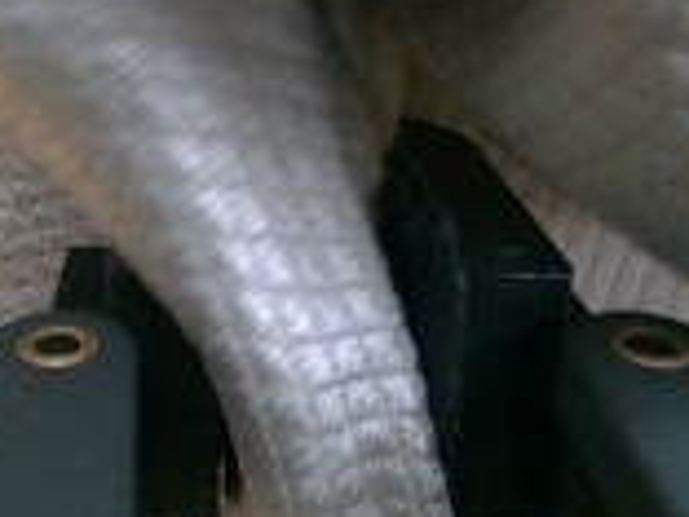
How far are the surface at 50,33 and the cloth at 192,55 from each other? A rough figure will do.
0.01 metres.
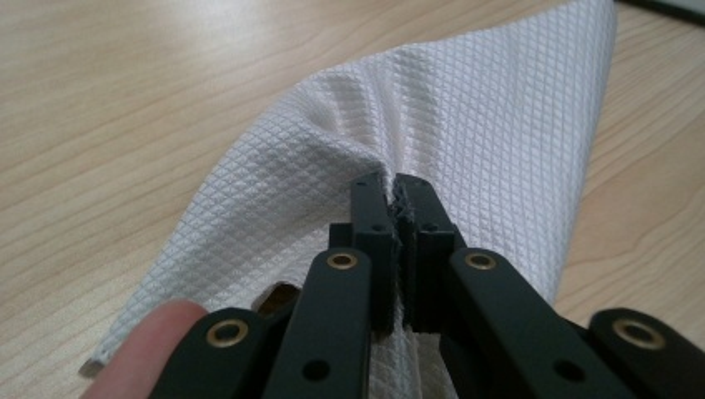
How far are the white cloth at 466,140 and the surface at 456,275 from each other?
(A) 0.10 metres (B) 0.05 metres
B
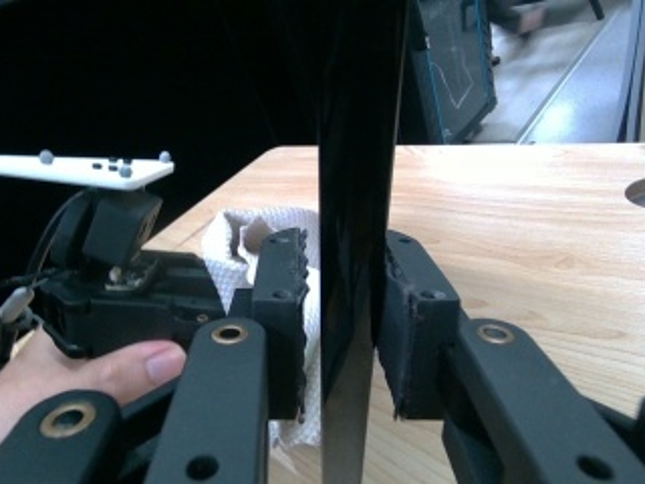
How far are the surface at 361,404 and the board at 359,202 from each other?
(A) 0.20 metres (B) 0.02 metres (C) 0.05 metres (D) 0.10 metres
C
